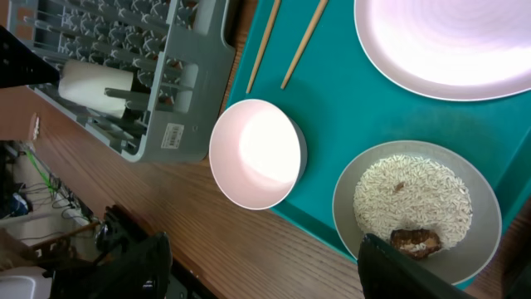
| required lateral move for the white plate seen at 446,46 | Right |
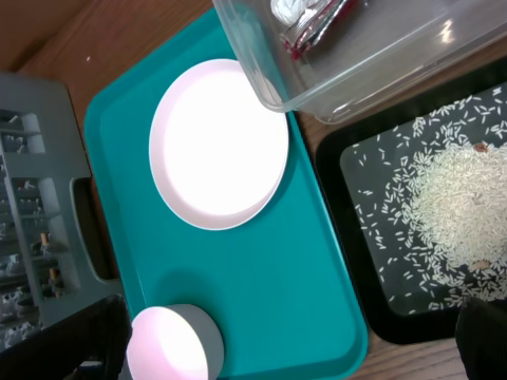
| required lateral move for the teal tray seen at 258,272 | Left |
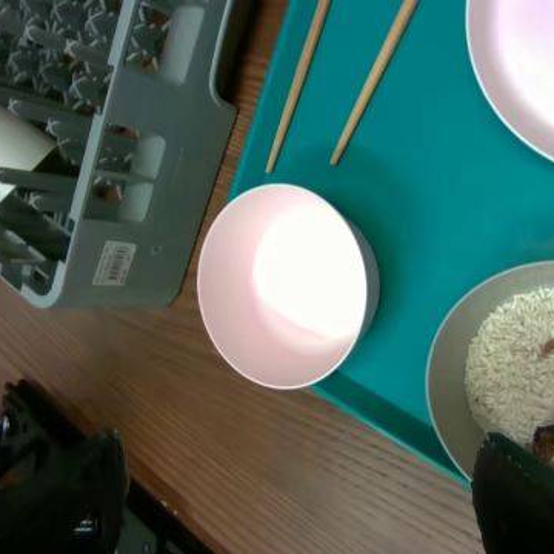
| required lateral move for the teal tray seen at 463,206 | Right |
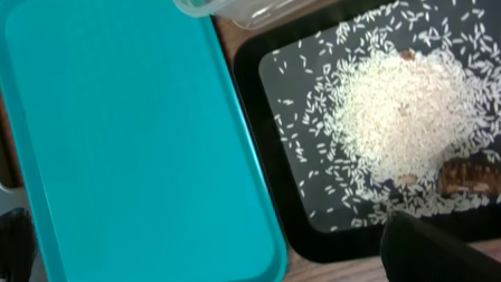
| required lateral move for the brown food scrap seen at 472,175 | Right |
